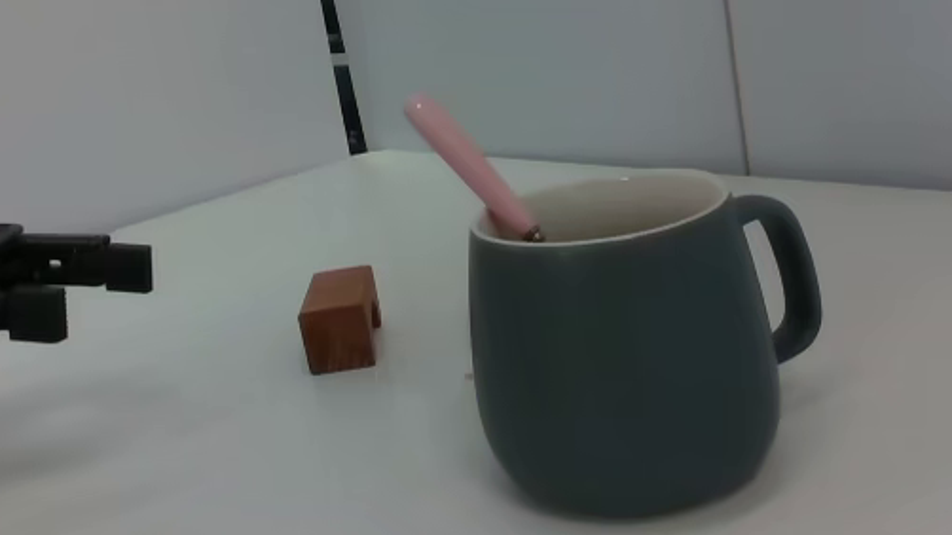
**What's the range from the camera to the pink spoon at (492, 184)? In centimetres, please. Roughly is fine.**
37 cm from the camera.

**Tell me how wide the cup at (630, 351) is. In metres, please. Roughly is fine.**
Close to 0.12 m.

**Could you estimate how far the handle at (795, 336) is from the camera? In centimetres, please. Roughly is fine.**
Its depth is about 39 cm.

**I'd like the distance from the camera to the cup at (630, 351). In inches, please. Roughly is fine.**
Roughly 13 in from the viewpoint.

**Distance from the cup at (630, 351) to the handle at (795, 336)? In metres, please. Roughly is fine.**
Straight line: 0.10 m.

